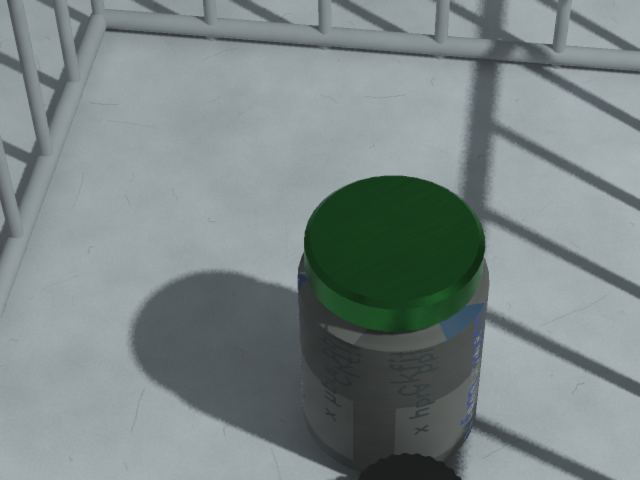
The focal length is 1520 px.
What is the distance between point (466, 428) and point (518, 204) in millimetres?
127

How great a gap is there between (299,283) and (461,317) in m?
0.055

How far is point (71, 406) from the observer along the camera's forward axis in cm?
56.7

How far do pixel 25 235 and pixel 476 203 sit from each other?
0.611 ft

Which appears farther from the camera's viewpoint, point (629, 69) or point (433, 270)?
point (629, 69)

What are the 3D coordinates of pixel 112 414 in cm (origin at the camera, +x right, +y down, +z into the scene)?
(-7.7, 6.5, 56.5)

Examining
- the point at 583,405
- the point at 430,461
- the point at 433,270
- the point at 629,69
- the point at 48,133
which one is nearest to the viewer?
the point at 433,270

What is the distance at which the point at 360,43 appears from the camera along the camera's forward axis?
27.31 inches

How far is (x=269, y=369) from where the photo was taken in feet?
1.895

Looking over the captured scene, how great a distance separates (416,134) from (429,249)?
0.601 feet

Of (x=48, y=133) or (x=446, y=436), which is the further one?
(x=48, y=133)

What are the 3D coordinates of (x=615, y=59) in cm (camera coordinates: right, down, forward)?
(13.3, -8.1, 68.1)

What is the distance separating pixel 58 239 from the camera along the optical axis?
624 mm

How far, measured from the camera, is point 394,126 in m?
0.667

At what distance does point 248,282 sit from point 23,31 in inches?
5.21

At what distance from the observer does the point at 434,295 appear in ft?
1.556

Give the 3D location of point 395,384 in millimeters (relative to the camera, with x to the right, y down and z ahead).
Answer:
(25, 47, 497)

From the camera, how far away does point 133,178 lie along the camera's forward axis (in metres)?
0.647

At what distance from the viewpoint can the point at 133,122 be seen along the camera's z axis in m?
0.671

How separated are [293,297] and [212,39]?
0.161 metres

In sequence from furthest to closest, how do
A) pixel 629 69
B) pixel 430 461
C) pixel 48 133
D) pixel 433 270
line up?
pixel 629 69, pixel 48 133, pixel 430 461, pixel 433 270

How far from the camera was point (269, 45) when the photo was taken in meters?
0.704
